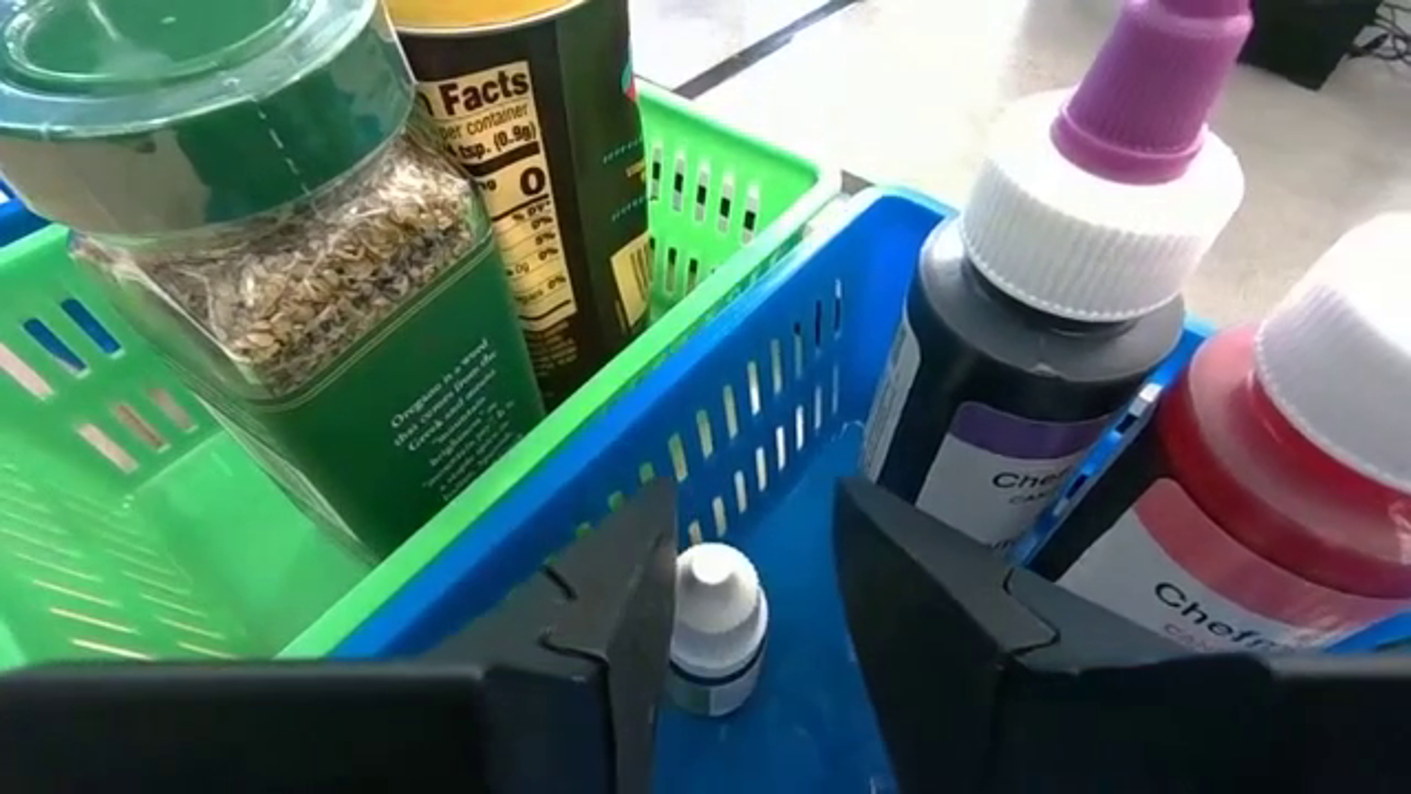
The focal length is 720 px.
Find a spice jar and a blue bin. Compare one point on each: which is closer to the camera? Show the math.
Spice jar: at (267, 265), depth ≈ 8.1 cm
Blue bin: at (728, 420), depth ≈ 13.2 cm
Comparison: 8.1 < 13.2
Answer: spice jar
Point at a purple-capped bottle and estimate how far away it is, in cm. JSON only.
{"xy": [1037, 331], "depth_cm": 8.8}
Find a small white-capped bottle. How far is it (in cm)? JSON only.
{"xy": [717, 625], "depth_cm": 10.7}
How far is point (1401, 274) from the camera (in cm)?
6.6
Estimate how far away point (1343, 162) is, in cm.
169.8
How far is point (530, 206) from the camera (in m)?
0.128
